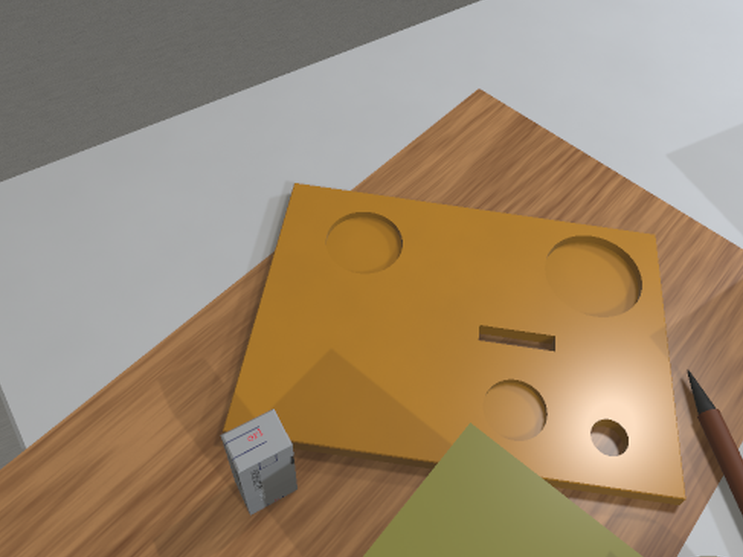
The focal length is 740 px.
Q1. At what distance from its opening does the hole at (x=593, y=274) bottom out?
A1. 0.6 cm

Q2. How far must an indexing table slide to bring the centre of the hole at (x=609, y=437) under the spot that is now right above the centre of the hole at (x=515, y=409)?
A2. 4.4 cm

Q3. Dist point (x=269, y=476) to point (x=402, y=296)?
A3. 11.7 cm

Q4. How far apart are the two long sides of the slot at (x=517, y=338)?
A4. 0.9 cm

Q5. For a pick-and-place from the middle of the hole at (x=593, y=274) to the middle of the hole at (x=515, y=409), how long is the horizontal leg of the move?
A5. 9.2 cm

